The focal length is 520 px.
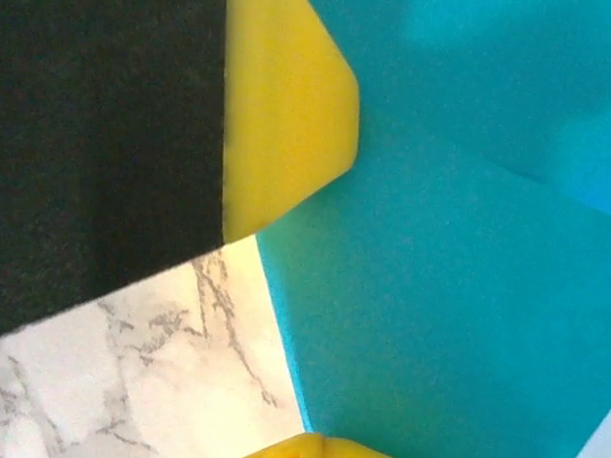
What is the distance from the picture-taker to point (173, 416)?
114mm

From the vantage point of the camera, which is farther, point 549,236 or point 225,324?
point 225,324

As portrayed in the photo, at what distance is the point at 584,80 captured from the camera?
73 millimetres

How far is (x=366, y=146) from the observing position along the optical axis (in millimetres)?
90

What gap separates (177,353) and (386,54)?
0.07m

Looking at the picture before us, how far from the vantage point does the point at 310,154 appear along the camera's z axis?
73mm

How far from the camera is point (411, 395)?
0.09 m

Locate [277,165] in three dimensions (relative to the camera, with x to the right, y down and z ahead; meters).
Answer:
(-0.003, -0.008, 0.065)

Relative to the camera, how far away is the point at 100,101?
0.171 feet

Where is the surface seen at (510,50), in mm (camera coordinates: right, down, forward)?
(31, -27, 78)

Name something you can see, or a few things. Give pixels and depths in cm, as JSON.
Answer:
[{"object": "paper", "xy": [465, 341], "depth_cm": 8.2}]

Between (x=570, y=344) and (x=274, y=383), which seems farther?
(x=274, y=383)

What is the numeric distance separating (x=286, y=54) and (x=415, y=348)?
0.05 m

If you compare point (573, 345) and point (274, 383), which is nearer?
point (573, 345)

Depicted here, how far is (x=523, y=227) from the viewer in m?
0.08

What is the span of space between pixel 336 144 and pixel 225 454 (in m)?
0.07

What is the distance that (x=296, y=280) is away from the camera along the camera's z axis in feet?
0.32
